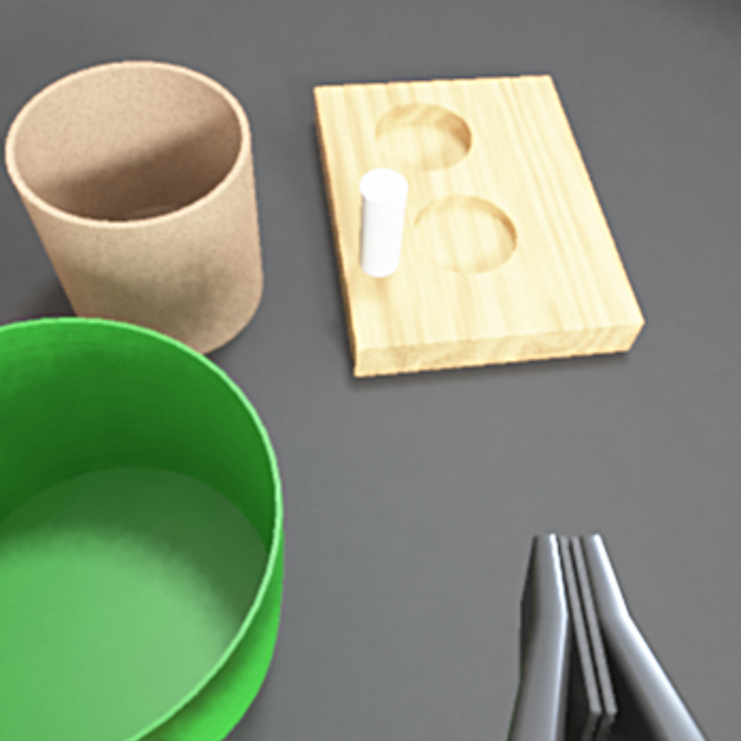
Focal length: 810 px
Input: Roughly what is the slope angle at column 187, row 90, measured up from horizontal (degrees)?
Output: about 89 deg
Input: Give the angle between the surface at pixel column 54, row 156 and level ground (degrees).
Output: about 89 deg
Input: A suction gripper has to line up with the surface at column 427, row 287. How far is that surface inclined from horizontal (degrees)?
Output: about 0 deg
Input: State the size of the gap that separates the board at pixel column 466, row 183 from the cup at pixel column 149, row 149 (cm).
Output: about 3 centimeters
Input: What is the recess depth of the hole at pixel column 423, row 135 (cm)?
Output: about 1 centimeter
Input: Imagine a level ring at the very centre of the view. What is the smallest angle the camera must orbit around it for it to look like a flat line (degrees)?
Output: about 58 deg
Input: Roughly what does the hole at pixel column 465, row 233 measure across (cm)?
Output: about 4 centimeters
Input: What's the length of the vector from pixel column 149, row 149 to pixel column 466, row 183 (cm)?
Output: about 13 centimeters
